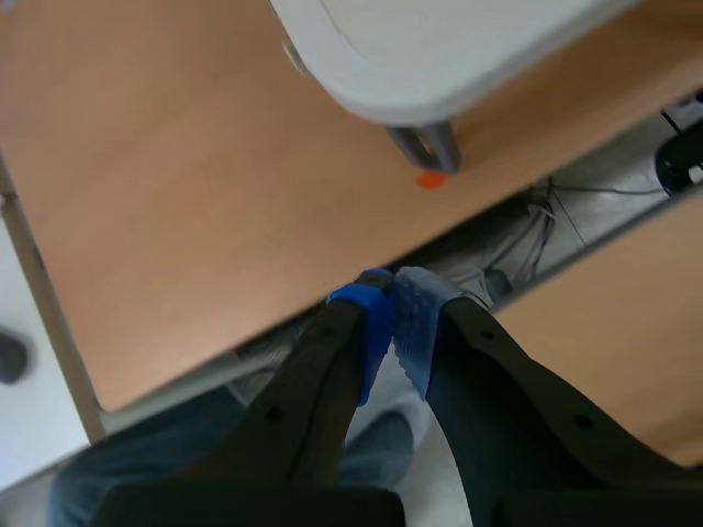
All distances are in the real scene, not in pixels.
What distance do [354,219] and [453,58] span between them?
268mm

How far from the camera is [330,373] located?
0.08 metres

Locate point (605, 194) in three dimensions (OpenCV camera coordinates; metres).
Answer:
(0.532, -0.165, 0.910)

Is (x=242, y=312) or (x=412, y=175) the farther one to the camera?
(x=242, y=312)

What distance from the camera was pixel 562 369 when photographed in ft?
1.21

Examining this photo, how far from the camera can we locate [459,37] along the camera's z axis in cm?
18.4

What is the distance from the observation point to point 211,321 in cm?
49.6

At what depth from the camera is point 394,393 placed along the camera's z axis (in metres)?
1.18

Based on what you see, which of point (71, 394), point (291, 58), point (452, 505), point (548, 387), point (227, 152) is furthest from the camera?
point (452, 505)

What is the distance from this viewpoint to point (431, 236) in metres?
0.42

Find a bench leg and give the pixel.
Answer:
(424,143)

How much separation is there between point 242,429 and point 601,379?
0.38 meters

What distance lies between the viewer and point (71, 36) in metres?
0.54

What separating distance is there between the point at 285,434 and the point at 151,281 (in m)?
0.51

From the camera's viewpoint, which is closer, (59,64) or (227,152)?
(227,152)

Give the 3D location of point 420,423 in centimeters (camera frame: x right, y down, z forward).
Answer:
(16.3, 38.2, 108.7)

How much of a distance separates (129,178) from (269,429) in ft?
1.77

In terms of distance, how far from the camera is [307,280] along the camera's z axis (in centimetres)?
46.6
